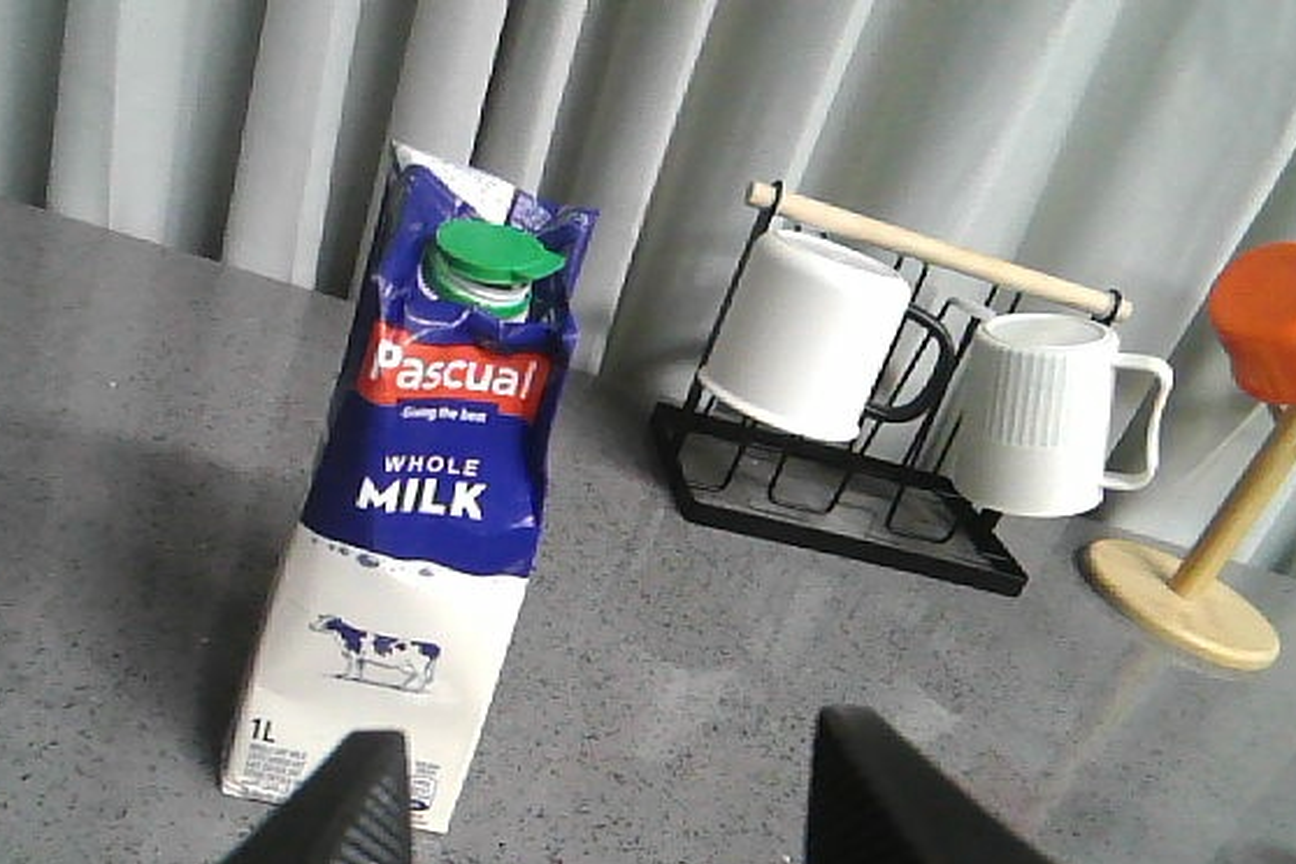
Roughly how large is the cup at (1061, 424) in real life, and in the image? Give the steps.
Actual size: about 11.3 cm
Edges: (1048, 517), (1076, 319)
Apparent size = sqrt((1076 - 1048)^2 + (517 - 319)^2) = 200 px
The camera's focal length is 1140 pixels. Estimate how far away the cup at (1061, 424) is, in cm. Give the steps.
Distance = focal length * actual size / apparent size = 1140 * 11.3 / 200 = 64.4 cm
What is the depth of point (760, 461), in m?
0.750
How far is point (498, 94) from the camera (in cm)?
71.8
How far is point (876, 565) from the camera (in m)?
0.683
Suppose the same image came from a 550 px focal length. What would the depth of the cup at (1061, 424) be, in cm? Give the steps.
Distance = focal length * actual size / apparent size = 550 * 11.3 / 200 = 31.1 cm
